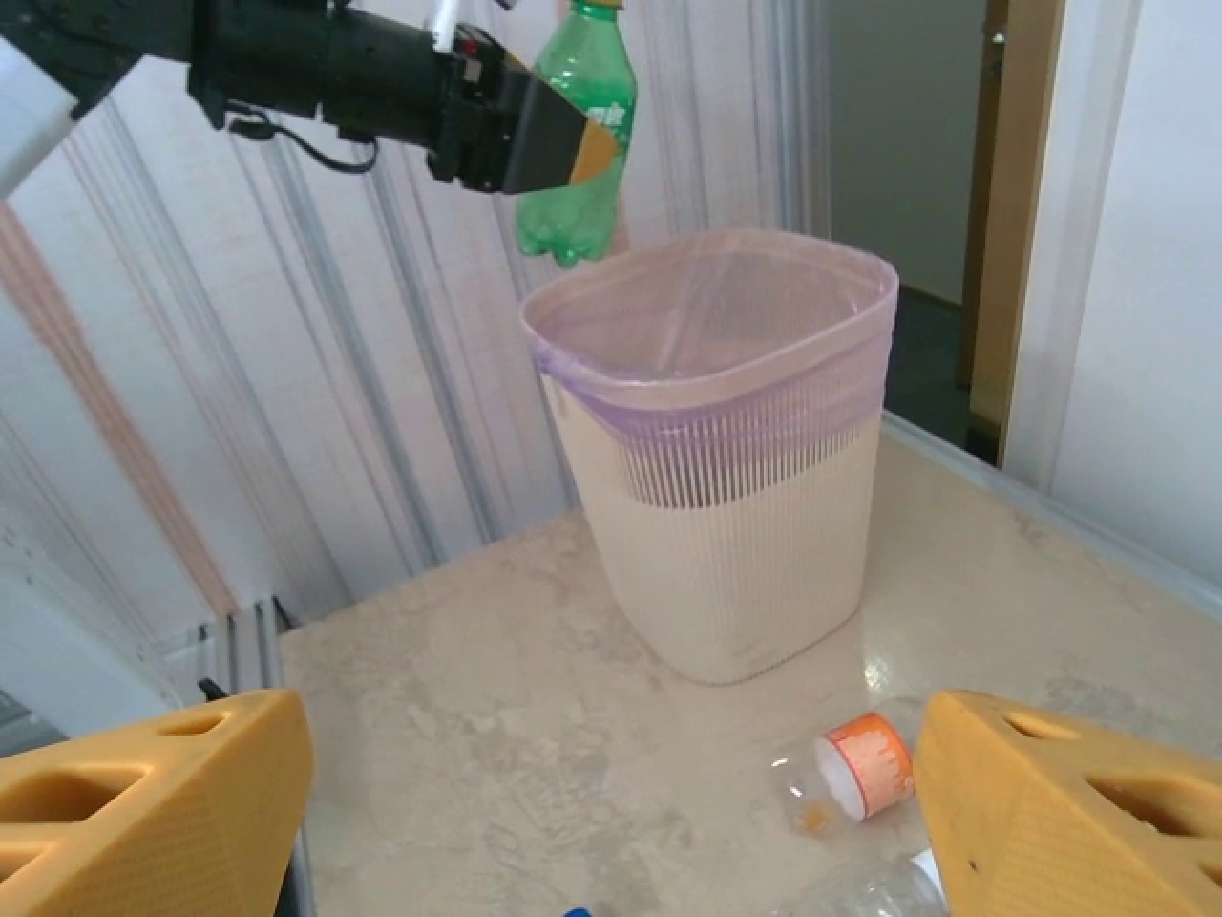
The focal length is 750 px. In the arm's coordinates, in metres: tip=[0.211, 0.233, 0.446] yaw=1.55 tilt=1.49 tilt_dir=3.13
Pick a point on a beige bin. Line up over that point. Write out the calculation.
Beige bin: at (747, 516)
Spot straight below the gripper: below the image
Error right in the image: about 0.056 m
Error up in the image: about 0.362 m
Image right, in the arm's axes = (cos(yaw), sin(yaw)) = (cos(1.55), sin(1.55)) = (0.021, 1.000)
Image up, in the arm's axes = (-sin(yaw), cos(yaw)) = (-1.000, 0.021)
Move = error right * image right + error up * image up = 0.056 * (0.021, 1.000) + 0.362 * (-1.000, 0.021) = (-0.361, 0.064) m
Goal = tip + move = (0.211, 0.233) + (-0.361, 0.064) = (-0.150, 0.297) m
Length of the move = sqrt((-0.361)^2 + 0.064^2) = 0.367 m
Lined up to begin with (within 0.02 m)? 0.367 >= 0.02, so no
